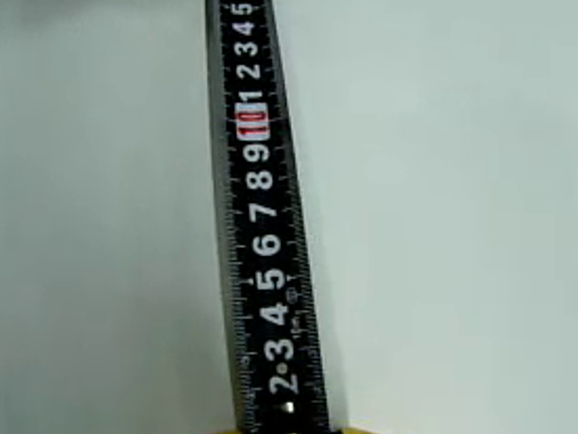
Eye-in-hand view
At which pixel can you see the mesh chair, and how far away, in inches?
No mesh chair in view, so I can't say.
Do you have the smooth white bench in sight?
yes
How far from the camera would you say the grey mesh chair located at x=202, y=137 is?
I don't see the grey mesh chair anywhere in the frame.
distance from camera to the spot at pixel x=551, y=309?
~5.2 inches
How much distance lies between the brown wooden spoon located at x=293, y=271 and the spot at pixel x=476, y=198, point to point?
I can't see the brown wooden spoon here.
